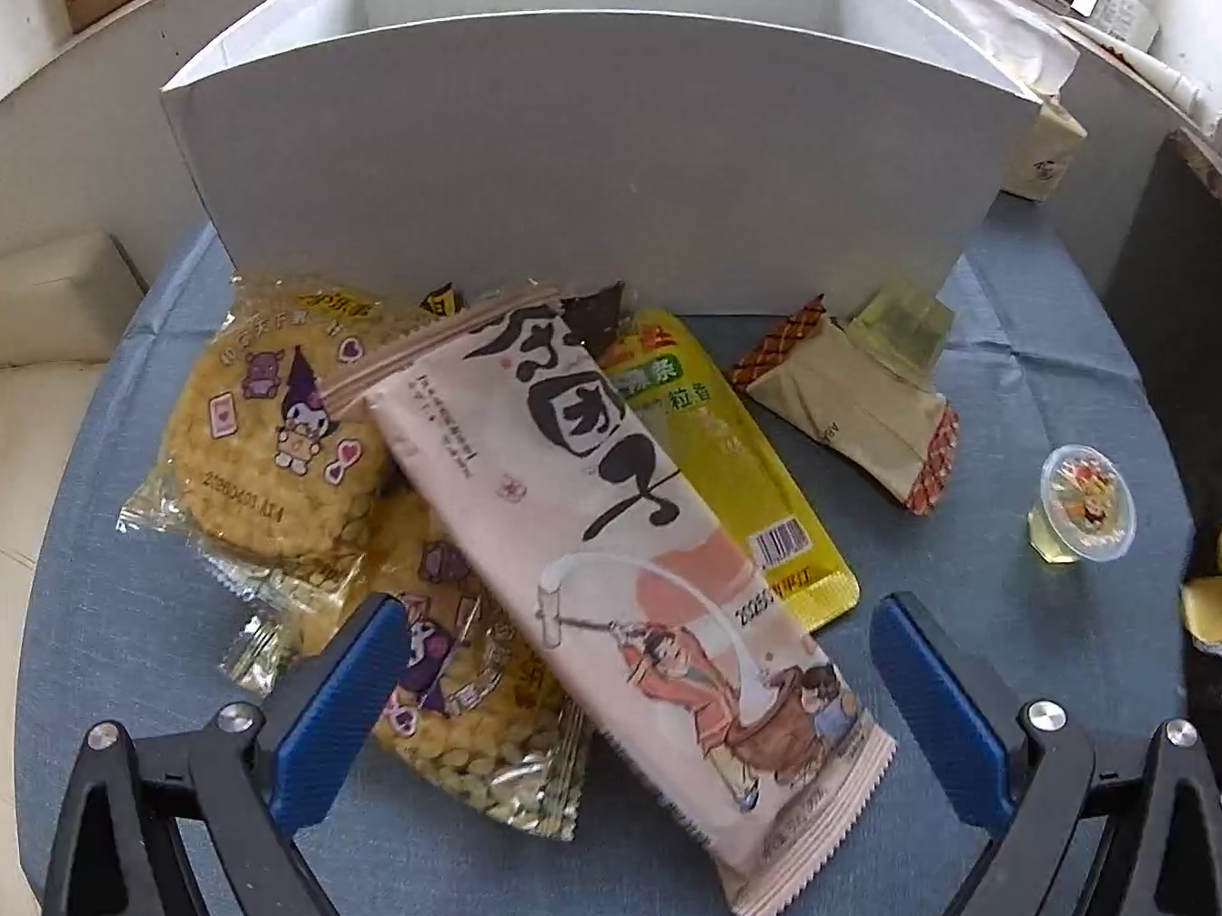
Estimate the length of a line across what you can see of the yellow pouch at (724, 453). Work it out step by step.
Real size ≈ 11.0 cm
Edge pixels: (629, 330), (845, 609)
Size in the image = sqrt((845 - 629)^2 + (609 - 330)^2) = 353 px
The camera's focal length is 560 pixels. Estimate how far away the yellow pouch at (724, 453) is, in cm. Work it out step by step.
Depth = focal length * real size / size in the image = 560 * 11.0 / 353 = 17.5 cm
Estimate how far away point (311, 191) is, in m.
0.140
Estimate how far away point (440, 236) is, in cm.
16.7
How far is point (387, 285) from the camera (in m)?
0.181
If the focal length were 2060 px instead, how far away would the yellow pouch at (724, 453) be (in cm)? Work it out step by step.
Depth = focal length * real size / size in the image = 2060 * 11.0 / 353 = 64.2 cm
